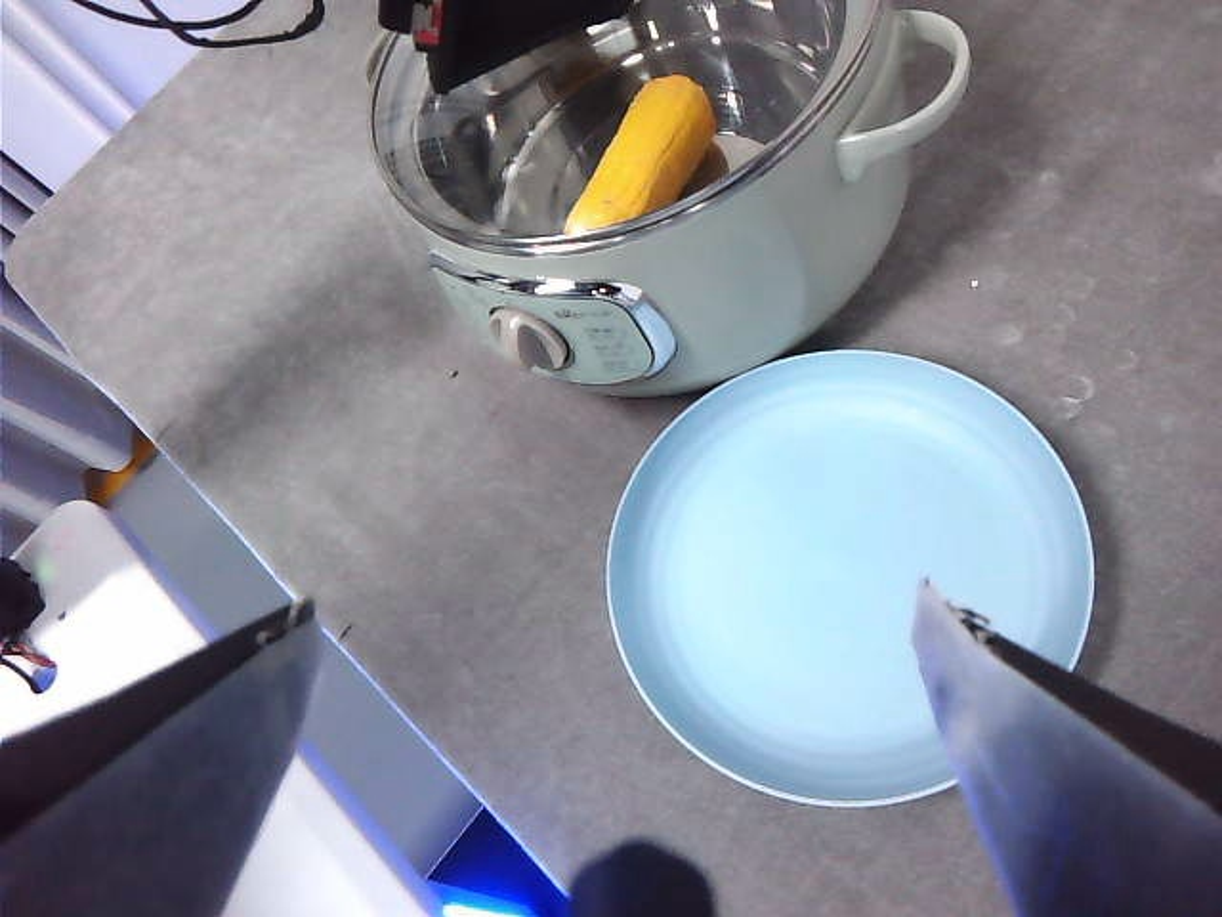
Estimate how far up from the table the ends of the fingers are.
Around 10.1 inches
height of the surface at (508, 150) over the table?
Around 2.8 inches
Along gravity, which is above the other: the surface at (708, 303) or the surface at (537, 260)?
The surface at (537, 260)
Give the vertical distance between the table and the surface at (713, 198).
Around 5.3 inches
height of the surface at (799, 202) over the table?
Around 4.2 inches
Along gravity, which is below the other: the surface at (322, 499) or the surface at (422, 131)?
The surface at (322, 499)
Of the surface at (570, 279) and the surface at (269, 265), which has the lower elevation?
The surface at (269, 265)
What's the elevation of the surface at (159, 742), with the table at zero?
Around 12.5 inches
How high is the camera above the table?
Around 15.0 inches
